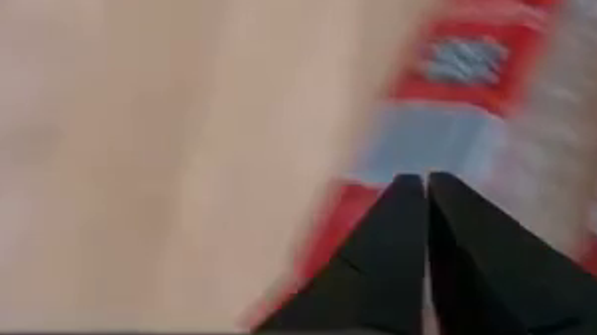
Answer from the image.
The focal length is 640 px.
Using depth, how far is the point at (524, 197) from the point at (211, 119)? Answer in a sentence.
Between the point at (524, 197) and the point at (211, 119), the distance is 9.9cm.

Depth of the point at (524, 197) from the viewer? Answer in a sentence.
In camera coordinates, the point at (524, 197) has a depth of 17.2cm.

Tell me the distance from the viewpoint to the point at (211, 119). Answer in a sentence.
From the lens, the point at (211, 119) is about 20.8cm away.

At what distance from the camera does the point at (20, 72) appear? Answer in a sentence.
The distance from the camera to the point at (20, 72) comes out to 23.5cm.

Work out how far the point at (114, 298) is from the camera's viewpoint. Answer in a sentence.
The distance from the camera to the point at (114, 298) comes out to 18.2cm.

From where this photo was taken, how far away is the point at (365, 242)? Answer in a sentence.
From the viewpoint of this photo, the point at (365, 242) is 7.9cm away.

